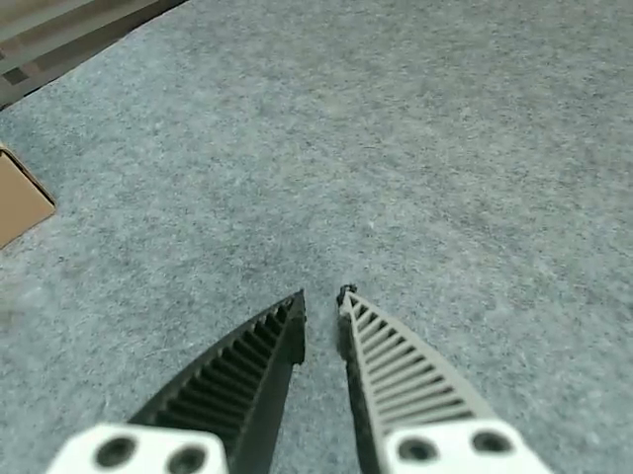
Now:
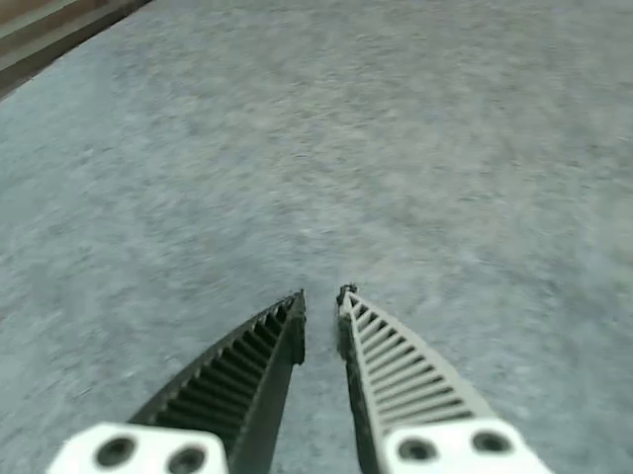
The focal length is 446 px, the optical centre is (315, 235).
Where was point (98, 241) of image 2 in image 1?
[163, 212]
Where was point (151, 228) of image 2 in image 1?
[215, 205]
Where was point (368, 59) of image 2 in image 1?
[444, 54]
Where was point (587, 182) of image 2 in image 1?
out of view
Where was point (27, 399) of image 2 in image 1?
[87, 358]
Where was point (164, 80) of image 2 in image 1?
[235, 59]
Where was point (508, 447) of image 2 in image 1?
on the gripper
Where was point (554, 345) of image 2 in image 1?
[626, 368]
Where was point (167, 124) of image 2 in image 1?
[236, 104]
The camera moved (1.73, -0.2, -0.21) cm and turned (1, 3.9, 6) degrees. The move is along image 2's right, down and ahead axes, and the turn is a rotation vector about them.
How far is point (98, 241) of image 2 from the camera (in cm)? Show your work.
In image 1: (163, 212)
Lens distortion: small
With the camera's turn undone = (163, 212) rotated by (-1, -3.9, -6) degrees = (127, 237)
Parallax in x = 127 − 98 = 29 px
Pixels from centre = 127 − 315 = -188 px
Depth = (focal length × move right − pixels from centre × move ahead) ÷ parallax = (446 × 1.73 − (-188) × (-0.21)) ÷ 29 = (771.58 − 39.48) ÷ 29 = 732.1 ÷ 29 = 25.2 cm
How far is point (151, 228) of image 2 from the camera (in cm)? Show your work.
In image 1: (215, 205)
Lens distortion: small
With the camera's turn undone = (215, 205) rotated by (-1, -3.9, -6) degrees = (180, 225)
Parallax in x = 180 − 151 = 29 px
Pixels from centre = 180 − 315 = -135 px
Depth = (focal length × move right − pixels from centre × move ahead) ÷ parallax = (446 × 1.73 − (-135) × (-0.21)) ÷ 29 = (771.58 − 28.35) ÷ 29 = 743.23 ÷ 29 = 25.6 cm
